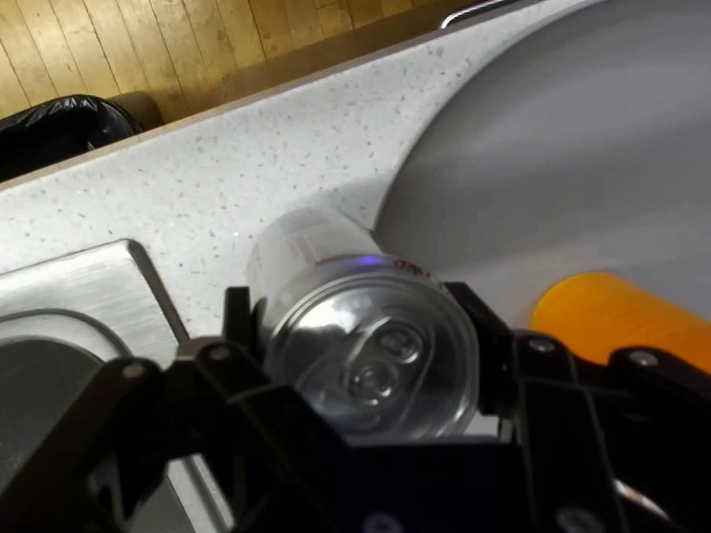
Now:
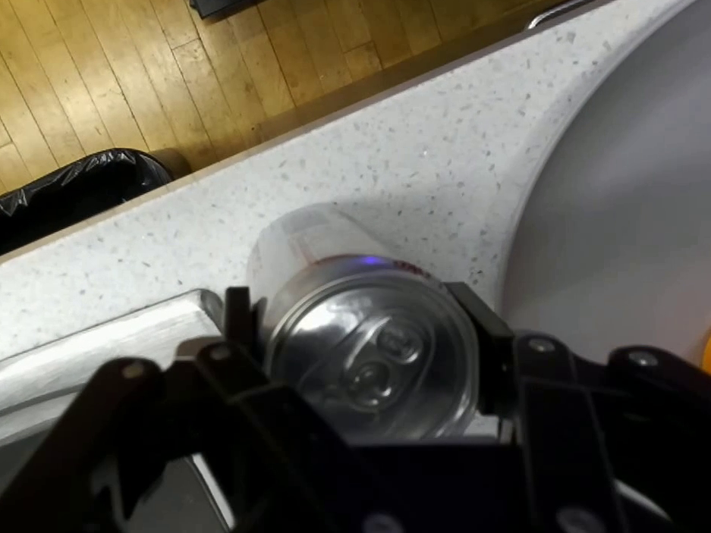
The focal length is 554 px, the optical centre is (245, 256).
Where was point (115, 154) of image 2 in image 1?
[78, 100]
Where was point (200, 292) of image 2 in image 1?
[127, 241]
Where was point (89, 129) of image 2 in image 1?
[60, 65]
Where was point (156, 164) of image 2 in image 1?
[117, 112]
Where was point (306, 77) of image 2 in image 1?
[278, 31]
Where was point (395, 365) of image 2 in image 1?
moved
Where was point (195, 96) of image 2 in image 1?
[167, 40]
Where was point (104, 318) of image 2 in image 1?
[45, 258]
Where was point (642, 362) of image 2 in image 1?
on the gripper
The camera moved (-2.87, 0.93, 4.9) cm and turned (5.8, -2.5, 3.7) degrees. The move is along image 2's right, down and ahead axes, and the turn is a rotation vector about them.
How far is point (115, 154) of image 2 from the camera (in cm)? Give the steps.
Same point in image 1: (78, 100)
Lens distortion: small
Corrected for the turn = (78, 100) rotated by (-5.8, 2.5, -3.7) degrees = (100, 170)
Disparity in y = 170 − 154 = 16 px
Pixels from centre = 170 − 256 = -86 px
Depth = (focal length × move down − pixels from centre × move ahead) ÷ disparity = (554 × 0.93 − (-86) × 4.9) ÷ 16 = (515.22 − (-421.4)) ÷ 16 = 936.62 ÷ 16 = 58.5 cm
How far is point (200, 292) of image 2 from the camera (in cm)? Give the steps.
Same point in image 1: (127, 241)
Lens distortion: small
Corrected for the turn = (127, 241) rotated by (-5.8, 2.5, -3.7) degrees = (153, 304)
Disparity in x = 153 − 200 = -47 px
Pixels from centre = 153 − 245 = -92 px
Depth = (focal length × move right − pixels from centre × move ahead) ÷ disparity = (554 × (-2.87) − (-92) × 4.9) ÷ (-47) = (-1589.98 − (-450.8)) ÷ (-47) = -1139.18 ÷ (-47) = 24.2 cm
